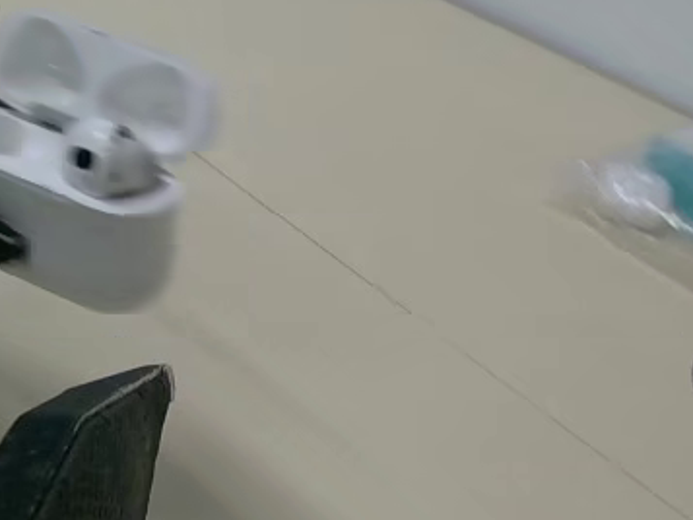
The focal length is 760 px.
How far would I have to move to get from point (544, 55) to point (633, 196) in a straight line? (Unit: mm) 244 mm
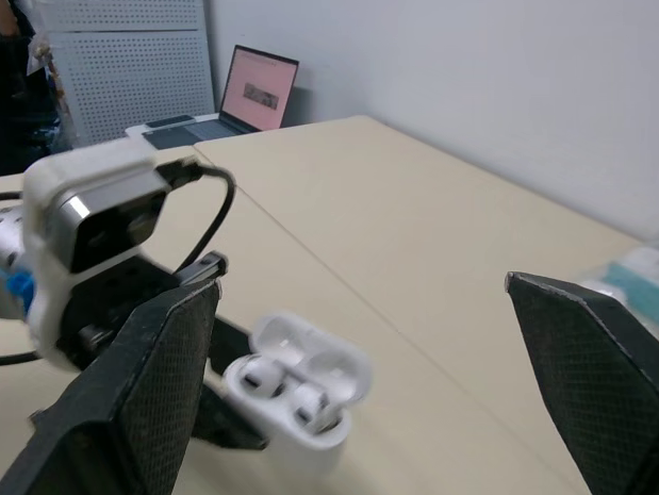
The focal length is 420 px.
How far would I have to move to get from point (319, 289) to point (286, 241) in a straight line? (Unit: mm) 91 mm
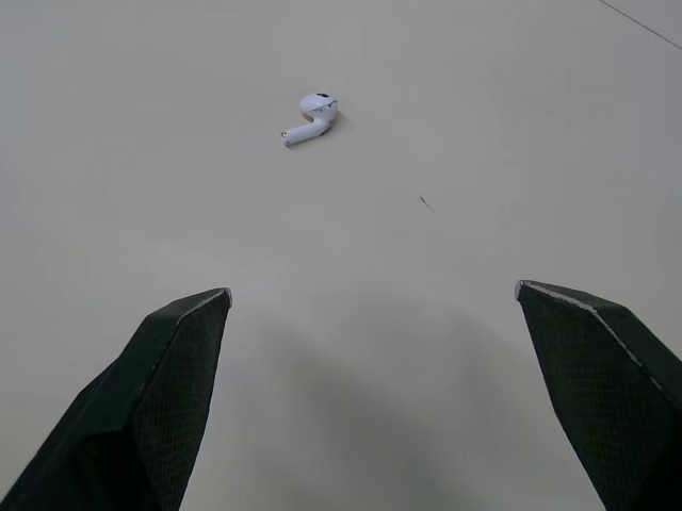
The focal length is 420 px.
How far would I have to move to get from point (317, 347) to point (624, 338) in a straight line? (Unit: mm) 85 mm
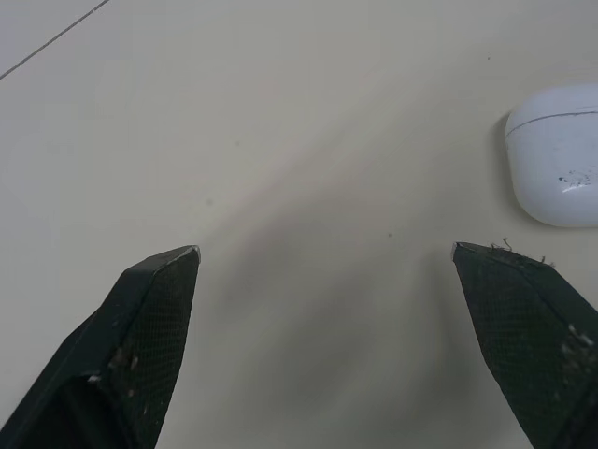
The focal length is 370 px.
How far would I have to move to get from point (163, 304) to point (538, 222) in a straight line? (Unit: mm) 111 mm
